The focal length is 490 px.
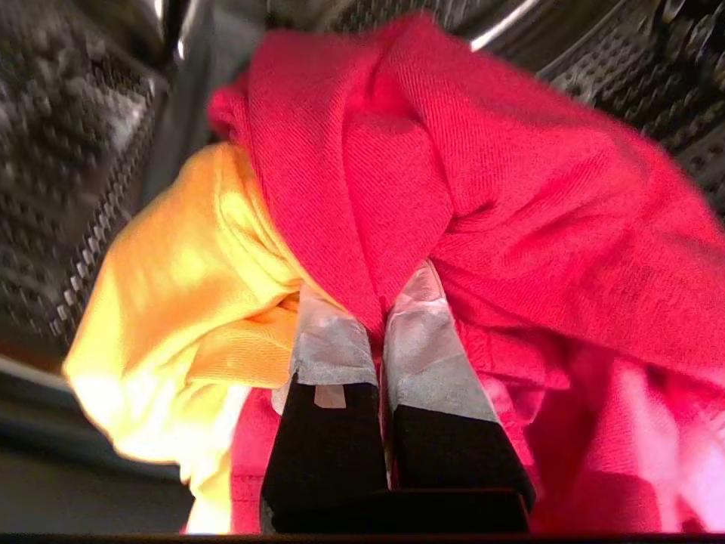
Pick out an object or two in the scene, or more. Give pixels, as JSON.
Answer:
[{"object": "red garment", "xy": [521, 248]}]

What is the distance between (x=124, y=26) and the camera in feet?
1.454

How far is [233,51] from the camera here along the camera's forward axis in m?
0.462

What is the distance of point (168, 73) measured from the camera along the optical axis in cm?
44.4

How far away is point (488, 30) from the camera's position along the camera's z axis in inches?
19.04
